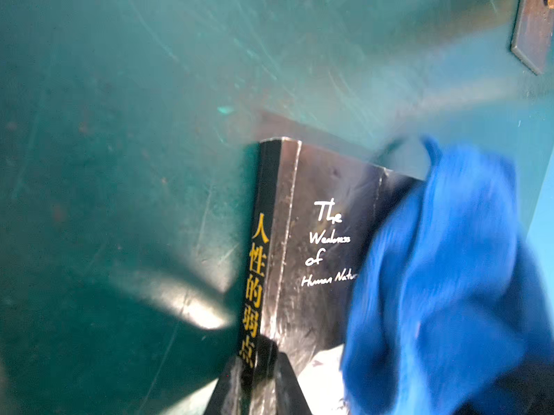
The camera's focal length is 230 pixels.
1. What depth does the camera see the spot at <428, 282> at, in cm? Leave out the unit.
11.6
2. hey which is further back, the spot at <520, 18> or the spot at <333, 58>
spot at <520, 18>
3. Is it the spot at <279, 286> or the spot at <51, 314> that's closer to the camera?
spot at <51, 314>
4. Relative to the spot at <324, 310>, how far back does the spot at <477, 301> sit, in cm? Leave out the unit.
2.5
